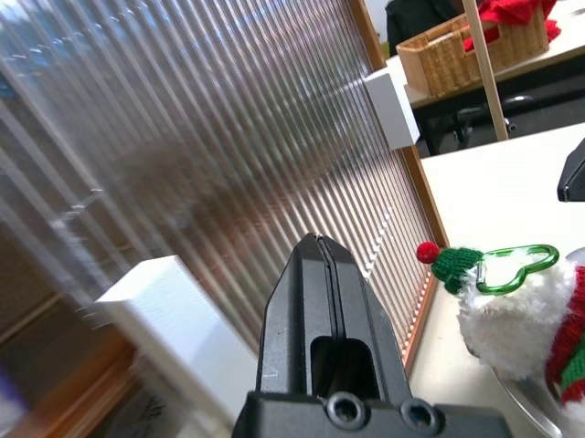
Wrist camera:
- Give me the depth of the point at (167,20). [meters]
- Estimated at 0.146 m.
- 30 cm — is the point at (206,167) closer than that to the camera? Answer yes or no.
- yes
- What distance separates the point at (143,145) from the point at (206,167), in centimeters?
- They're about 2.9 cm apart.
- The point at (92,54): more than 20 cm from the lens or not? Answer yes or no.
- no
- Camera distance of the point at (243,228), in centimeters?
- That's 16.5 cm.
